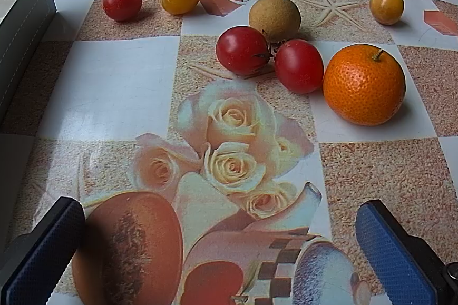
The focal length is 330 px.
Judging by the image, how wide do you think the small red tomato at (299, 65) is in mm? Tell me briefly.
Just about 22 mm.

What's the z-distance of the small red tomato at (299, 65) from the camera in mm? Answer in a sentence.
The small red tomato at (299, 65) sits about 141 mm away.

